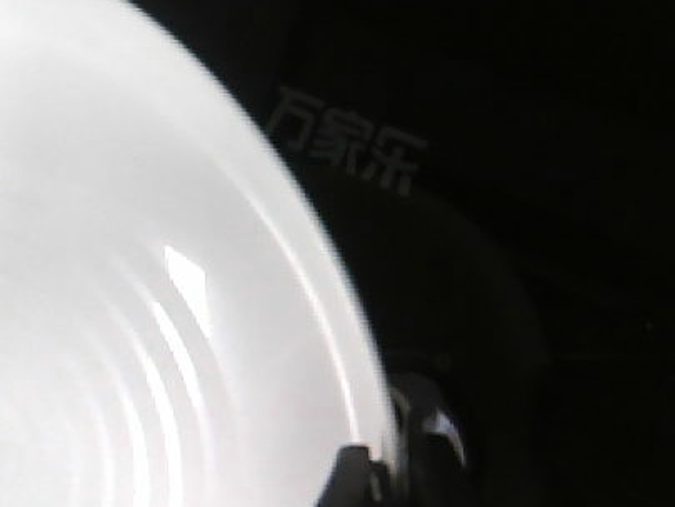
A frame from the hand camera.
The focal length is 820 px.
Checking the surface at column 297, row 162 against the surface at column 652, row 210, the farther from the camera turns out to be the surface at column 297, row 162.
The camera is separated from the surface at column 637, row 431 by 18.2 centimetres.
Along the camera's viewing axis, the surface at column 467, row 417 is 19.4 centimetres out.
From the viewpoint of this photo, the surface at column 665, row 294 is 18.3 centimetres away.
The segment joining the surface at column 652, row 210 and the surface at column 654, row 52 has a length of 3.7 centimetres.
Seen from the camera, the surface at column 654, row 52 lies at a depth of 18.8 centimetres.
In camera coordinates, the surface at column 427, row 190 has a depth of 20.2 centimetres.
